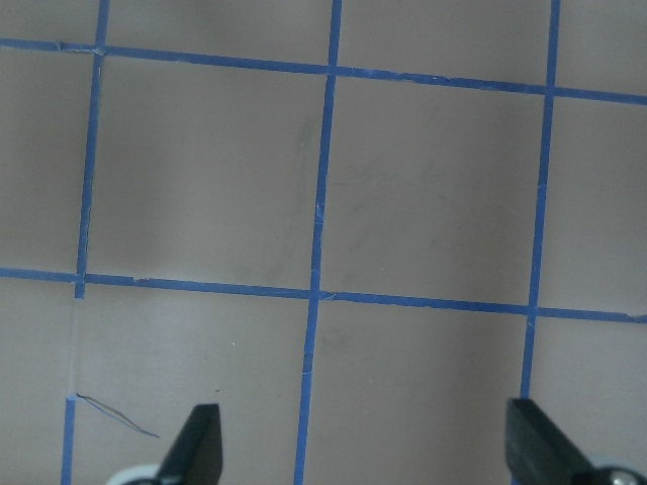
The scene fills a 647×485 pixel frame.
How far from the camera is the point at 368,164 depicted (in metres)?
0.501

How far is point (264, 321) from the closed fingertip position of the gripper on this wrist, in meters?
0.350

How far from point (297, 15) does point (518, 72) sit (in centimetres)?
24.3

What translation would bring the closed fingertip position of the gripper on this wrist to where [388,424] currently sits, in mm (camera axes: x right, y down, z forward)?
(56, 139, 346)

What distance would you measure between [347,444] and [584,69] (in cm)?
48.0

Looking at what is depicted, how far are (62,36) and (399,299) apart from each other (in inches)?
17.68

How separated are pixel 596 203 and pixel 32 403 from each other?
64.0 centimetres

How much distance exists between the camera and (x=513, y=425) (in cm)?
14.0

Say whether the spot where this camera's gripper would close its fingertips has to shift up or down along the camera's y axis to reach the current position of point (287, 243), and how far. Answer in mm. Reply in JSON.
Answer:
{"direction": "up", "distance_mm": 57}

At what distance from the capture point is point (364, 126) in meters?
0.500

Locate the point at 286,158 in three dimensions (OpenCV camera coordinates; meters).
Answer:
(-0.041, -0.089, 0.498)

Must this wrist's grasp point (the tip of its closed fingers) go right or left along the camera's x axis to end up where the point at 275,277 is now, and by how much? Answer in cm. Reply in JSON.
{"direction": "left", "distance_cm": 6.5}

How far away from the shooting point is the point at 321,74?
498 mm

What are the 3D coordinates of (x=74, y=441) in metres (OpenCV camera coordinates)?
(-0.266, 0.210, 0.495)

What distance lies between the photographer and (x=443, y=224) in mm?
505

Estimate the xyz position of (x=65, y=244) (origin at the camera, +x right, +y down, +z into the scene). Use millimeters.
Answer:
(-272, 2, 491)

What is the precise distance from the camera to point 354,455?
0.506 metres

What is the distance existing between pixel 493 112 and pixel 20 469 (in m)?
0.631

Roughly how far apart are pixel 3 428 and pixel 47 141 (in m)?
0.306

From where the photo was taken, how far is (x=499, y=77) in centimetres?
50.5

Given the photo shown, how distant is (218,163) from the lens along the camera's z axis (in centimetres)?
49.5

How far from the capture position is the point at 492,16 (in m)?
0.503
